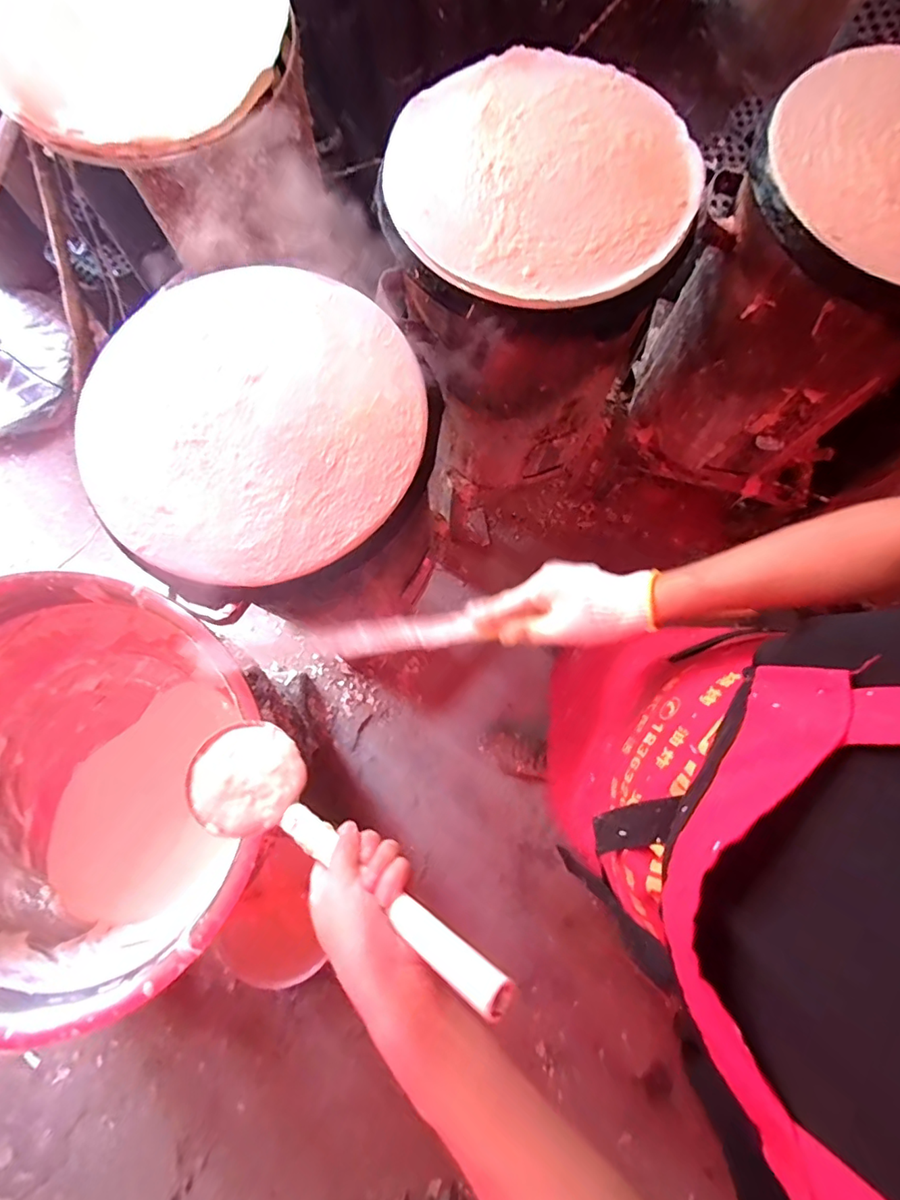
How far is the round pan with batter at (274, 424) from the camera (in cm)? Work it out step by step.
Endpoints: (73, 438), (429, 438)
Physical size ≈ 39.2 cm
Size in pixels = 429 − 73 = 356 px
Focal length ≈ 520 px
Depth = focal length × physical size ÷ size in pixels = 520 × 39.2 ÷ 356 = 57.3 cm
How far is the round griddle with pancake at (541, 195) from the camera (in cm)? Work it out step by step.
Endpoints: (378, 182), (703, 182)
Physical size ≈ 39.8 cm
Size in pixels = 703 − 378 = 325 px
Depth = focal length × physical size ÷ size in pixels = 520 × 39.8 ÷ 325 = 63.7 cm
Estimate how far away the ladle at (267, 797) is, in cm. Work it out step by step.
Endpoints: (210, 739), (493, 1022)
Physical size ≈ 28.7 cm
Size in pixels = √((493 − 210)² + (1022 − 739)²) = 400 px
Depth = focal length × physical size ÷ size in pixels = 520 × 28.7 ÷ 400 = 37.3 cm
